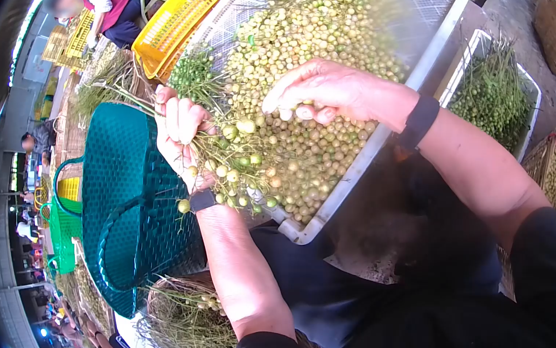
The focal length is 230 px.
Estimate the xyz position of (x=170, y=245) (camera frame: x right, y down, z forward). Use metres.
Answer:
(-0.318, 0.202, 0.577)

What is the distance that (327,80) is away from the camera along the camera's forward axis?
7.93 inches

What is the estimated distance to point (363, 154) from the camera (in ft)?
1.14

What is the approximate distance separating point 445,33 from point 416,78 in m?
0.13

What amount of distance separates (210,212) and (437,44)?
45.9cm

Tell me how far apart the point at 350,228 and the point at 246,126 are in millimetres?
469

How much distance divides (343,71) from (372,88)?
33mm

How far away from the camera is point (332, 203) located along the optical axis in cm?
37.1

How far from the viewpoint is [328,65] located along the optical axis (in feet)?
0.69

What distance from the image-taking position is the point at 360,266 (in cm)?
65.2

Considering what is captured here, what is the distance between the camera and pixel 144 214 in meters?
0.44

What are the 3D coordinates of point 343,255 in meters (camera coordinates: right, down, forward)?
(0.211, 0.269, 0.687)

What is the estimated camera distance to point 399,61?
13.27 inches

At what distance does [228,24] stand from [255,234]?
0.55 meters

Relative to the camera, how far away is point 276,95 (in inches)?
10.19

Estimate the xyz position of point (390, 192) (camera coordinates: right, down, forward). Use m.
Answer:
(0.343, 0.057, 0.629)

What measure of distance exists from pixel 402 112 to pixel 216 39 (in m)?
0.56

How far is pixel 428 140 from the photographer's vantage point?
0.612 feet
